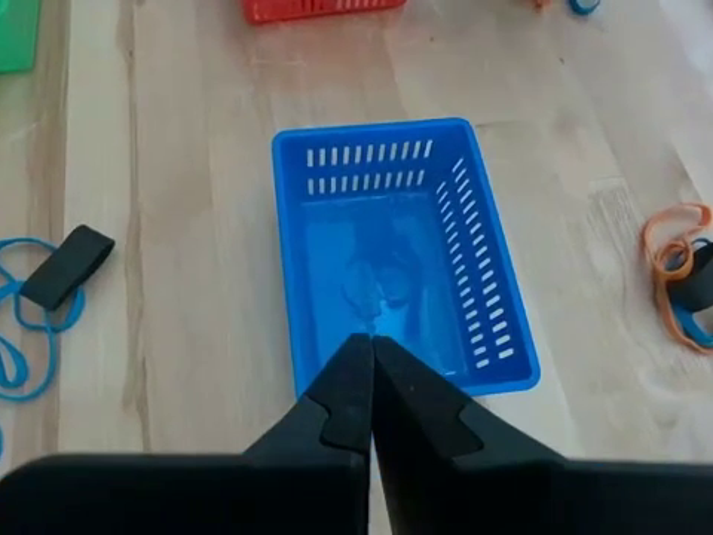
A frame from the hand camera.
> Tell me the distance from the viewpoint to the black strip at (80, 254).
[1] 10.7 inches [2] 5.3 inches
[1]
> Quick question, how long is the black strip at (80, 254)?
[1] 3.6 inches [2] 1.1 inches [3] 2.0 inches
[3]
> How far should the jaws open to grab the black strip at (80, 254)?
[1] 0.9 inches [2] 1.6 inches
[1]
> Report the depth value at the blue basket.
[1] 21.0 inches [2] 11.7 inches [3] 37.7 inches [4] 6.5 inches
[2]
